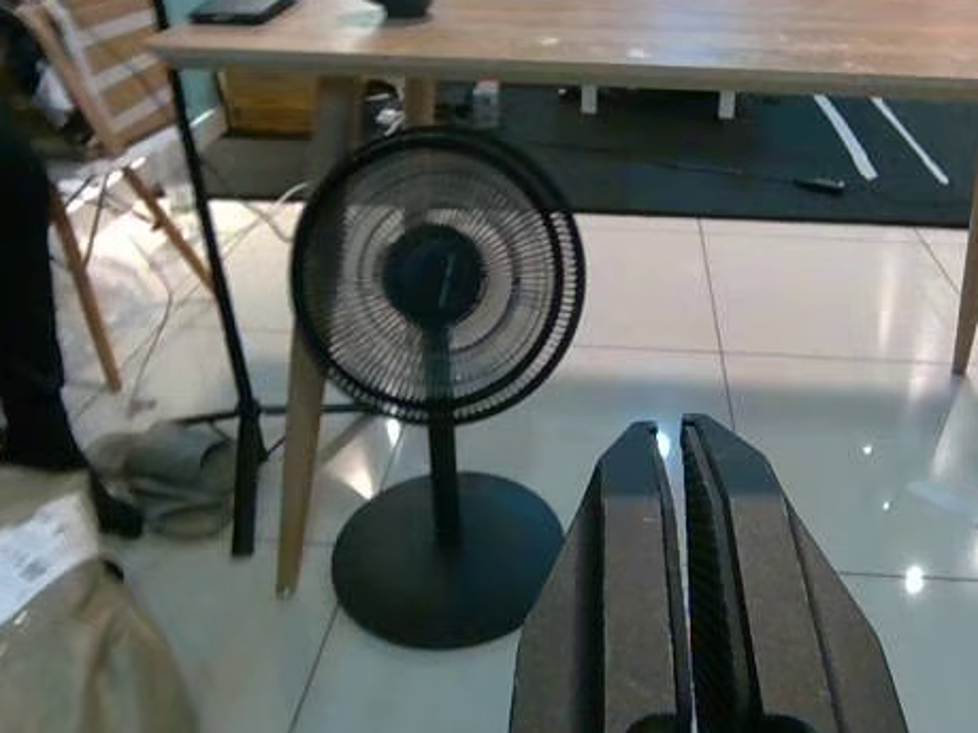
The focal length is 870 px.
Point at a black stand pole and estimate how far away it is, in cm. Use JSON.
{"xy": [250, 452], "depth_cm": 121.2}
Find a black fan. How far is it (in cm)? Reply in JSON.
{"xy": [435, 254], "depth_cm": 88.1}
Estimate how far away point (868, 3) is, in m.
0.95
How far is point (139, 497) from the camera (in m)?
1.19
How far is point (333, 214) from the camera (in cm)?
87.0
